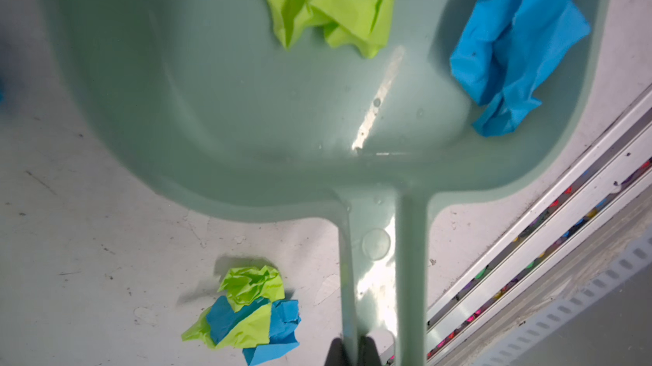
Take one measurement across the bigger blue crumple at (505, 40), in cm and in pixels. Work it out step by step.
Real span ~ 3.0 cm
Endpoints: (470, 16), (552, 72)
Apparent span = sqrt((552 - 470)**2 + (72 - 16)**2) = 99 px
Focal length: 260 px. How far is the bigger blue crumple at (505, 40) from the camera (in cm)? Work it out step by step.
Depth = focal length * real span / apparent span = 260 * 3.0 / 99 = 7.9 cm
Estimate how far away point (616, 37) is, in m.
0.114
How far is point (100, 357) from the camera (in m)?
0.188
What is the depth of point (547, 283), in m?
0.201
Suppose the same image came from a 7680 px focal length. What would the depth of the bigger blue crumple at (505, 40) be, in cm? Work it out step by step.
Depth = focal length * real span / apparent span = 7680 * 3.0 / 99 = 232.7 cm
